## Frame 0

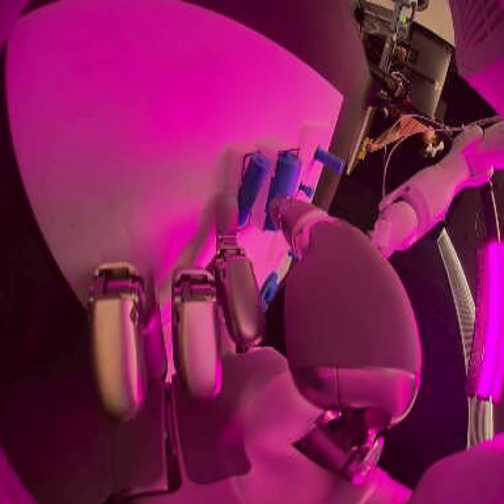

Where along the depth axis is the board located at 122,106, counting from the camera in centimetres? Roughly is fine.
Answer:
5 cm
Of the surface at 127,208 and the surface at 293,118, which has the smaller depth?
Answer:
the surface at 127,208
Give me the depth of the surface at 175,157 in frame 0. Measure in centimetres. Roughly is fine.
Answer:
8 cm
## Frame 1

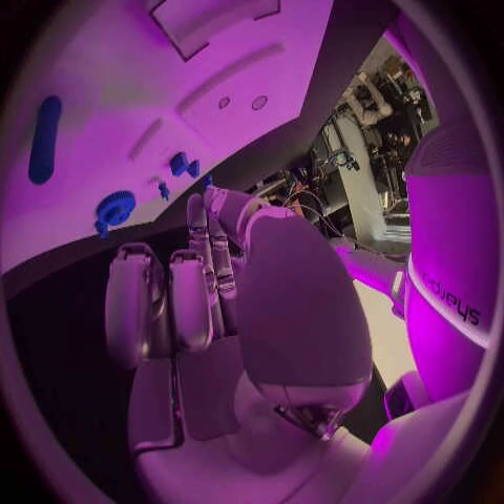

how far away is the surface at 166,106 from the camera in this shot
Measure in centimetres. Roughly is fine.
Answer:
9 cm
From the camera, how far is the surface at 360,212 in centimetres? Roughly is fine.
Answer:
237 cm
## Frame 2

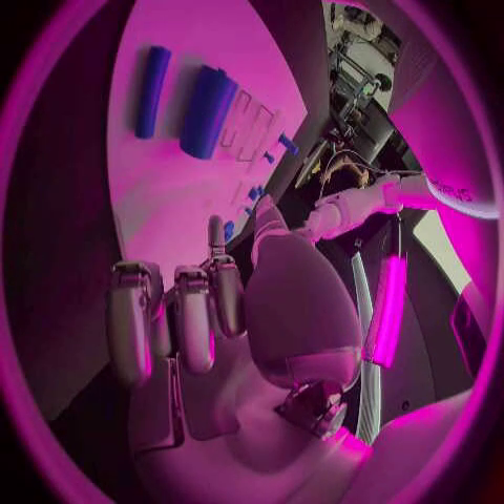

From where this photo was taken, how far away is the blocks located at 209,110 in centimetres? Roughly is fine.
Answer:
8 cm
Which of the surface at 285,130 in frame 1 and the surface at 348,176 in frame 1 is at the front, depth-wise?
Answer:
the surface at 285,130 in frame 1
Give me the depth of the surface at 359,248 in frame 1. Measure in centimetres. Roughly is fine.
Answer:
43 cm
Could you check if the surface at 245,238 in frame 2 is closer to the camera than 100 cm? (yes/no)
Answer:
yes
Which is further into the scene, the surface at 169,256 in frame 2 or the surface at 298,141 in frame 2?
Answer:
the surface at 298,141 in frame 2
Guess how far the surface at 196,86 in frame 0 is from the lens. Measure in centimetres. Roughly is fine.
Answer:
7 cm
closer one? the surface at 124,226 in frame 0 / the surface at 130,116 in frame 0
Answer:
the surface at 130,116 in frame 0
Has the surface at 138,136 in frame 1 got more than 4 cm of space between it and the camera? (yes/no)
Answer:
yes
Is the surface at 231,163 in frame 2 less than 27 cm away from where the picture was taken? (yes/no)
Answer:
yes
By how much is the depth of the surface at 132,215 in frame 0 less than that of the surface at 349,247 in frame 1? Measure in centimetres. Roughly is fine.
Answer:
36 cm
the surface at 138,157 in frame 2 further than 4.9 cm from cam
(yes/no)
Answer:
yes
